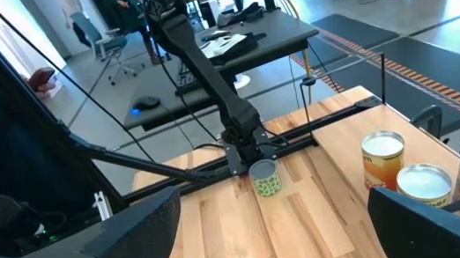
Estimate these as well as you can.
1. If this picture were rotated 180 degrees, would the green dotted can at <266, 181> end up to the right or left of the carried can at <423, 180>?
right
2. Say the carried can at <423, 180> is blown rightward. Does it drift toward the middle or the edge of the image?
the edge
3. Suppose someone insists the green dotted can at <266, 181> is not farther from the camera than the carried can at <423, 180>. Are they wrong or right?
wrong
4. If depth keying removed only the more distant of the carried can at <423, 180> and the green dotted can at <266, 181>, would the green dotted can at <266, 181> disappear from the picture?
yes
